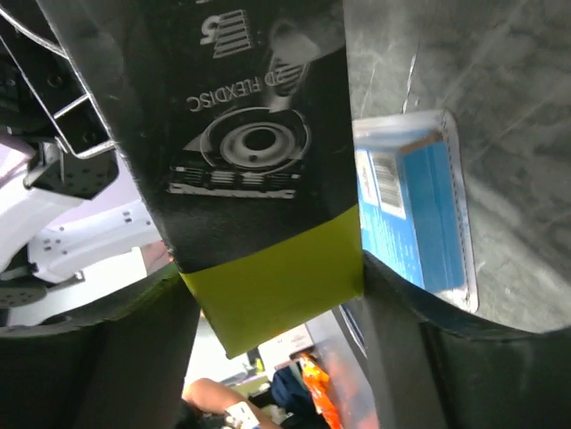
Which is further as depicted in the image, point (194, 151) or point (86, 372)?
point (194, 151)

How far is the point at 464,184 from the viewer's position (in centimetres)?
15.7

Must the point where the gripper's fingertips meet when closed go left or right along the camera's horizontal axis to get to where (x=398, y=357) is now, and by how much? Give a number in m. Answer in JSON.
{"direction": "right", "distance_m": 0.031}

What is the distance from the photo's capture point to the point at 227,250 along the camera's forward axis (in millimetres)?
99

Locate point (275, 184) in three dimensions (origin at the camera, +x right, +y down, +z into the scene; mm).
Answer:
(-5, -8, 94)

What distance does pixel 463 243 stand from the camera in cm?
16.9

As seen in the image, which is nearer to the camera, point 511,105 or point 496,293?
point 511,105

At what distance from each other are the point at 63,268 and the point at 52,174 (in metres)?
0.206

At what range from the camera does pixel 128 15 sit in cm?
6.7

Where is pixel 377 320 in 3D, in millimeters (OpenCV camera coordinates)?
(26, 32, 105)

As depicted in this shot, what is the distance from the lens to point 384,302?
98mm

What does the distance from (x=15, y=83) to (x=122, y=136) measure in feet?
0.709

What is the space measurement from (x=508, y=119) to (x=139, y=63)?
0.122m

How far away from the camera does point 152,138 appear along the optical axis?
0.079 meters

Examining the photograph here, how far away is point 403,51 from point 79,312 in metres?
0.169

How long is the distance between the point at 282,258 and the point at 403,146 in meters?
0.089

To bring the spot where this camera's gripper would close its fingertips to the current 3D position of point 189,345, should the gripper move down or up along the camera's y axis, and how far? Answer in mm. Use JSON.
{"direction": "down", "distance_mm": 28}

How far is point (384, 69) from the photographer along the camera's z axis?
0.619 feet

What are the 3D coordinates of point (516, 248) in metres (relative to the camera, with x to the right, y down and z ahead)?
(0.090, 0.014, 0.139)

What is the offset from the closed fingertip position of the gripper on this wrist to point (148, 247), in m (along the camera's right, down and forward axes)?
(-0.412, 0.081, 0.864)

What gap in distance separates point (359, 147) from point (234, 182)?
12.3 cm

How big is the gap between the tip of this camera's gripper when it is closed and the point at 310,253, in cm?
4.2

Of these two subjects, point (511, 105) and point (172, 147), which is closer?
point (172, 147)

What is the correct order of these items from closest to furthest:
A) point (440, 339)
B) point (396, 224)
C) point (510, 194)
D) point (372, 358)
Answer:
point (440, 339) < point (372, 358) < point (510, 194) < point (396, 224)

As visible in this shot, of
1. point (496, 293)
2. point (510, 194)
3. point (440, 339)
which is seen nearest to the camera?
point (440, 339)

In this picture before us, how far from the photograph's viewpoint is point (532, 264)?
0.442 feet

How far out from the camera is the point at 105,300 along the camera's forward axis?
9.0 cm
